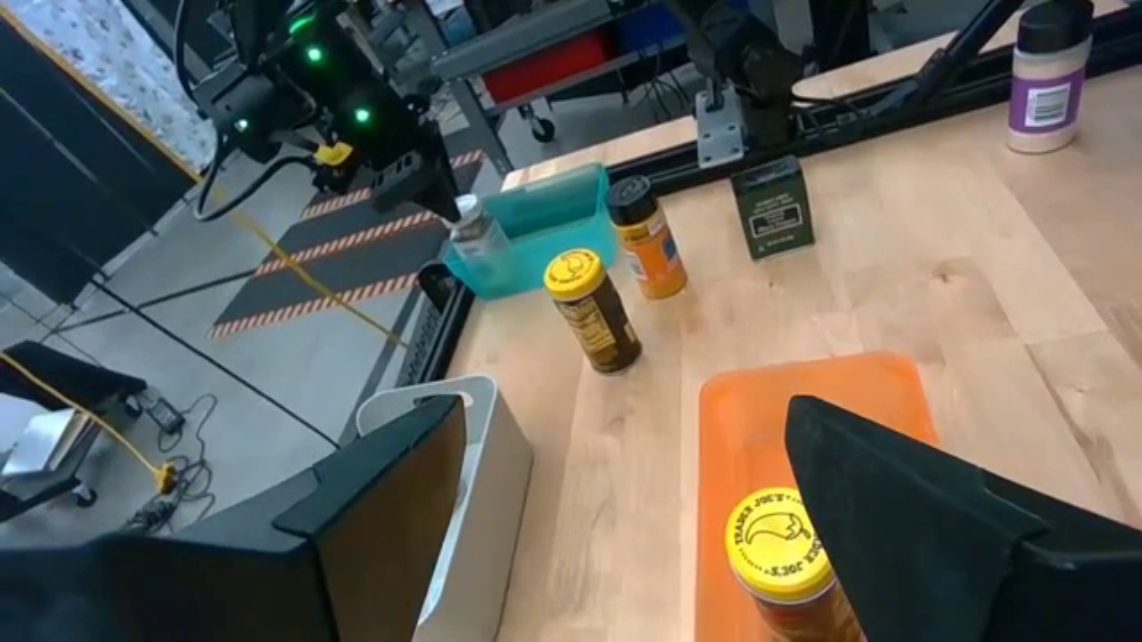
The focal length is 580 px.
How far should the jaws open to grab the yellow-lidded jar at [577, 282]?
48mm

Estimate the camera's range to the yellow lid at [778, 562].
The camera is 242mm from the yellow lid at [778, 562].

Please report the distance between the lens and the yellow-lidded jar at [577, 282].
Maybe 448mm.

